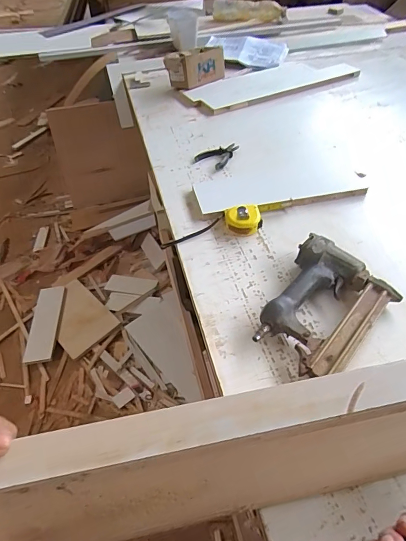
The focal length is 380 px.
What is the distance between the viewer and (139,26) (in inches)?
62.57

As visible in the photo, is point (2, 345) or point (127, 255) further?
point (127, 255)

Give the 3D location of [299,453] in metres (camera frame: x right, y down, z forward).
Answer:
(0.088, 0.167, 0.345)

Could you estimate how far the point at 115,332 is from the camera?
1.477 metres

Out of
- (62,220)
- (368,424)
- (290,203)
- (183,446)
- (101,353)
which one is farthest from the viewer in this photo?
(62,220)

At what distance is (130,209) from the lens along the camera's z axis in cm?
194.9

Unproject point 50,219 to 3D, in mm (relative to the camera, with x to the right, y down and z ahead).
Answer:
(-839, -283, 2075)

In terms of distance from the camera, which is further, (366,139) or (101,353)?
(101,353)

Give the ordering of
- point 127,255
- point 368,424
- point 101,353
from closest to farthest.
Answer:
point 368,424 → point 101,353 → point 127,255

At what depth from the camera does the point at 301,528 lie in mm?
395

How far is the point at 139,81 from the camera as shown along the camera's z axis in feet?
4.043

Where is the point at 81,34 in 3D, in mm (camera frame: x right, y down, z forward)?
(-674, -1317, 2101)

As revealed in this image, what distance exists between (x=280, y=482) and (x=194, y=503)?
8.8 centimetres

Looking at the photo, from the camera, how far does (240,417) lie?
0.323 metres

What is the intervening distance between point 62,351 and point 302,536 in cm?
124.7

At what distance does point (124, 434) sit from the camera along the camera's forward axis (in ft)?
1.033

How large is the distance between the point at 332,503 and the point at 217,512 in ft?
0.414

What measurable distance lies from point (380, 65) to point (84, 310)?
143.6 centimetres

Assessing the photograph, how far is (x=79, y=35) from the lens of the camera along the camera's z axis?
6.963ft

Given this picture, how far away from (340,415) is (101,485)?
0.682 feet

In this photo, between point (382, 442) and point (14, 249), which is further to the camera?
point (14, 249)

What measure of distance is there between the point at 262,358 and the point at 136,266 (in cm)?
129.2

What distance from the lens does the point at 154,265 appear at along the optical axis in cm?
178.0
